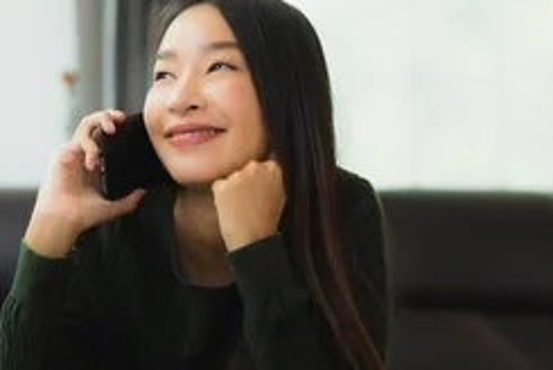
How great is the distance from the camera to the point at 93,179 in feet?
4.95

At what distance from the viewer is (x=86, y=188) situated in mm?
1488

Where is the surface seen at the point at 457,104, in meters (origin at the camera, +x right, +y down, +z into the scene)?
(0.41, -0.18, 3.03)

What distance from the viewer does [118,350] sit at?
1.52 m

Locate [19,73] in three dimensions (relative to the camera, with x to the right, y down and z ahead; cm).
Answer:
(-58, -25, 296)

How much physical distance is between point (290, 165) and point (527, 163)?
167 cm

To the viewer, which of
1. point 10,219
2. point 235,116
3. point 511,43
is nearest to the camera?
point 235,116

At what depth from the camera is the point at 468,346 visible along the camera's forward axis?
7.44 ft

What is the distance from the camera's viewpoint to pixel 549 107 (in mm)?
3041

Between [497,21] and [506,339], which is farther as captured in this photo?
[497,21]

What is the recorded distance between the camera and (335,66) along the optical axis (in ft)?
9.91

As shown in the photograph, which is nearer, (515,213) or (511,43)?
(515,213)

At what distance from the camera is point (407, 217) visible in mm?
2355

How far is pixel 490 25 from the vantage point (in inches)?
120

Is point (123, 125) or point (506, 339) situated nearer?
point (123, 125)

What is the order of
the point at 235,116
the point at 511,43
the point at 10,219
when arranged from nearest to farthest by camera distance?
the point at 235,116 < the point at 10,219 < the point at 511,43

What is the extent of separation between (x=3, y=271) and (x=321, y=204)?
888 millimetres

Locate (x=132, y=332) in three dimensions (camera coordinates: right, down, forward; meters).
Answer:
(-0.17, 0.17, 1.50)

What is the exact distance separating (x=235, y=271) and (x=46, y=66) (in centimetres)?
171

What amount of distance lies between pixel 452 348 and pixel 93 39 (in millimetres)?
1139

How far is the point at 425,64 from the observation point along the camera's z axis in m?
3.03

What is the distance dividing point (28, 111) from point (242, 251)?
1693mm

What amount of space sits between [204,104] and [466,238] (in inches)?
39.5
